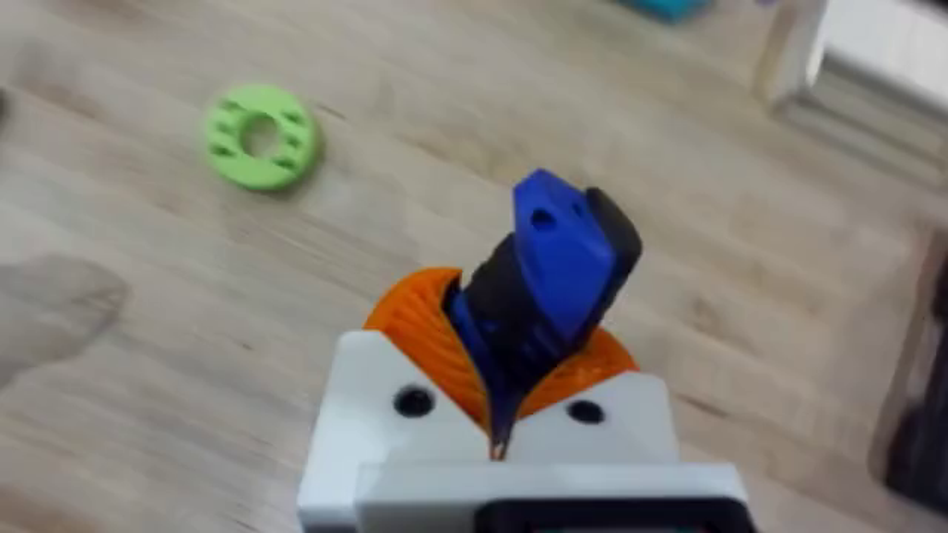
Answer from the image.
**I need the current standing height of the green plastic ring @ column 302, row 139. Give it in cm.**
~2.2 cm

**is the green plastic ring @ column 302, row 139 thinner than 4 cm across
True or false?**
False

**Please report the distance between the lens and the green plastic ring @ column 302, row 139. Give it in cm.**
~46.2 cm

